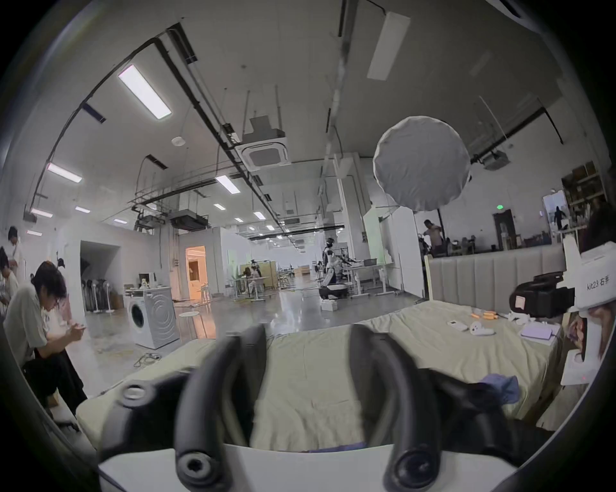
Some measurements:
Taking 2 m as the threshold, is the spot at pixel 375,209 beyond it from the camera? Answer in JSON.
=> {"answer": true}
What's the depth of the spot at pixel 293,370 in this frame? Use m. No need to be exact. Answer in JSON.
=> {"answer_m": 0.69}
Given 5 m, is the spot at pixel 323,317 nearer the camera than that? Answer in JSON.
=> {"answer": true}
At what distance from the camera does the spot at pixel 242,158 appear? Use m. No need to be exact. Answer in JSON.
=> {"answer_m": 3.33}
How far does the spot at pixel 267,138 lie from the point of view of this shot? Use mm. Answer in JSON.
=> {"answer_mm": 2996}
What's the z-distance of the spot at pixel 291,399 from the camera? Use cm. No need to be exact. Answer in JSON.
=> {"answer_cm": 48}
